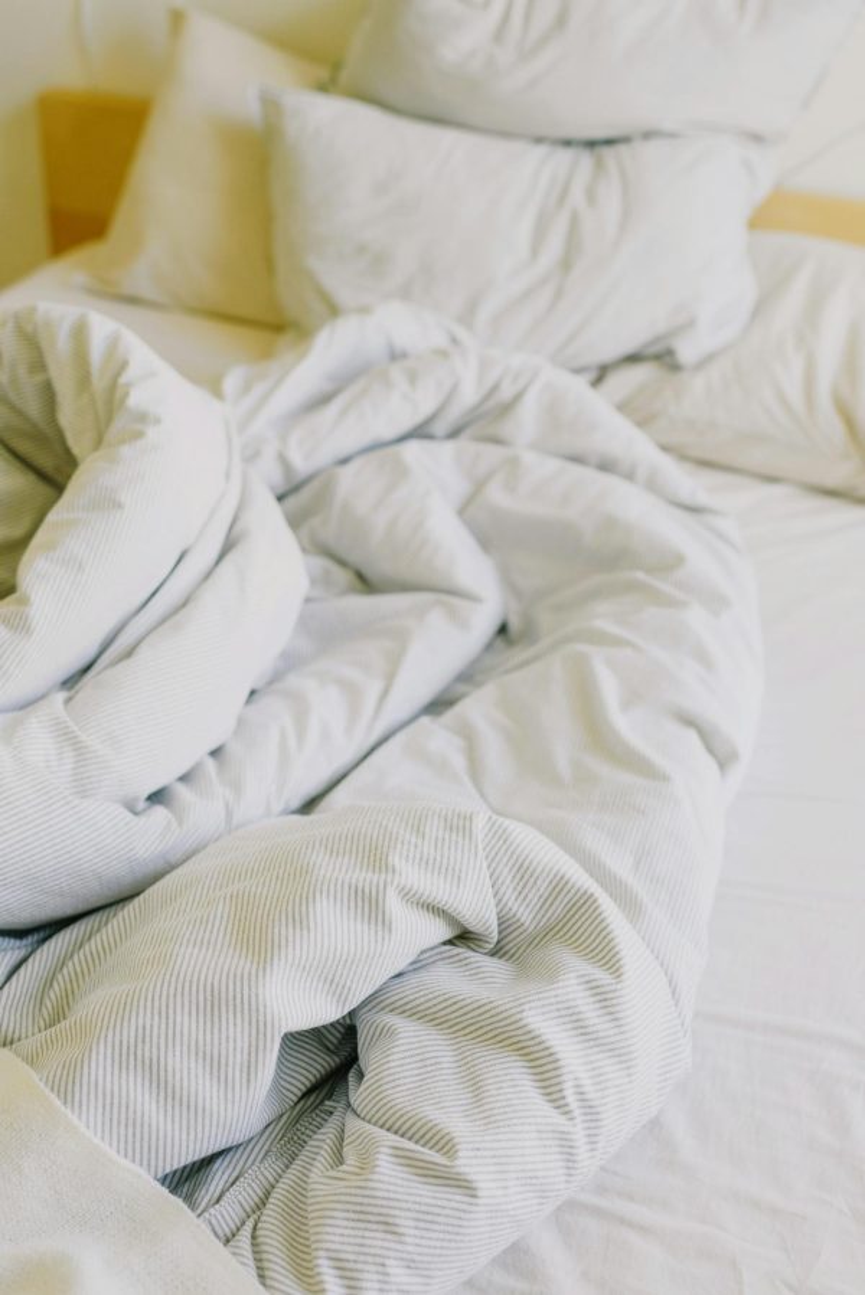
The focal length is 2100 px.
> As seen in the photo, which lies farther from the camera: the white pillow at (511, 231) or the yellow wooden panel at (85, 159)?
the yellow wooden panel
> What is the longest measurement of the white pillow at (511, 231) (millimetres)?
620 millimetres
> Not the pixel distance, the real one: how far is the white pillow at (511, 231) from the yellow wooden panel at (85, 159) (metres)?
0.99 metres
